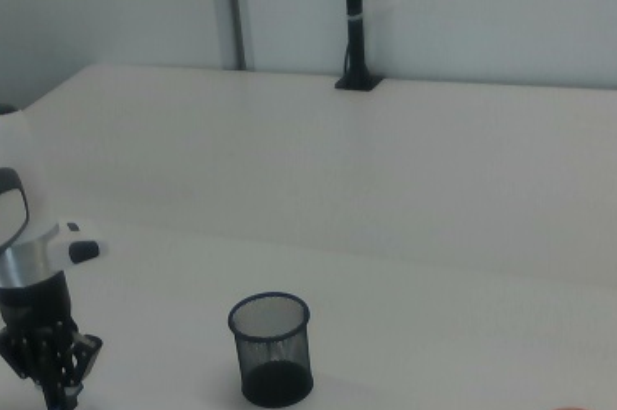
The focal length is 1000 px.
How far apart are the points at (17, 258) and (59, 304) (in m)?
0.078
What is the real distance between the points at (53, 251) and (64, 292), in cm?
6.2
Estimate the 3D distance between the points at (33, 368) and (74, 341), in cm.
6.4
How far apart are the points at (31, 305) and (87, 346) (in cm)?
7.7
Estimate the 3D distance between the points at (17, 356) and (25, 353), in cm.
2.9
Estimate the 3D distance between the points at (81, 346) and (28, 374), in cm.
8.8
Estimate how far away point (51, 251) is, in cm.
99.9
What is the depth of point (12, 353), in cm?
110.1
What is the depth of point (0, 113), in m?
0.932
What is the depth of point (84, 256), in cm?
102.2
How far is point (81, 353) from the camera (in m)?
1.050
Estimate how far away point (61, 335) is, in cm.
105.0
